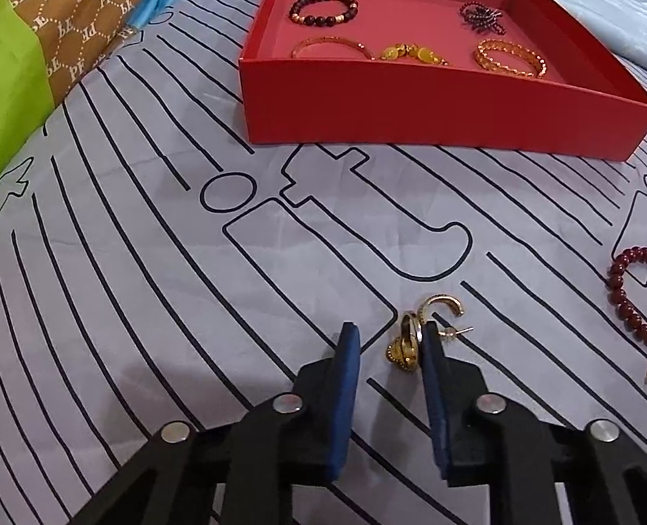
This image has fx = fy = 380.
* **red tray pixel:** x=437, y=123
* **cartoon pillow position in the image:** no cartoon pillow in this image
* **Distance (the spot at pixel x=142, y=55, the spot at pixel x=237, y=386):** 244 millimeters
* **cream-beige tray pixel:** not in frame
